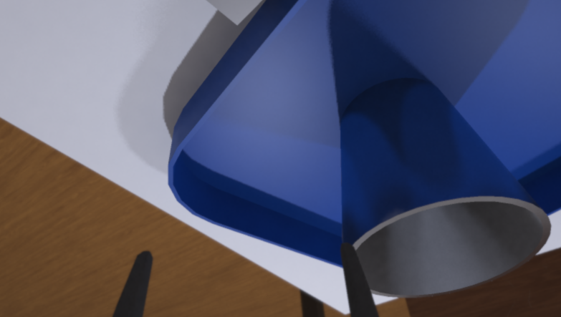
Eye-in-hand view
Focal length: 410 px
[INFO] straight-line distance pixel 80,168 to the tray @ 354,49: 1614mm
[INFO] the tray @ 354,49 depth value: 200mm
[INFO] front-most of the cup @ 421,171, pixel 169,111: The cup @ 421,171
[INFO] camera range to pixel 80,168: 1588mm
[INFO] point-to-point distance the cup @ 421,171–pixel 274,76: 89mm
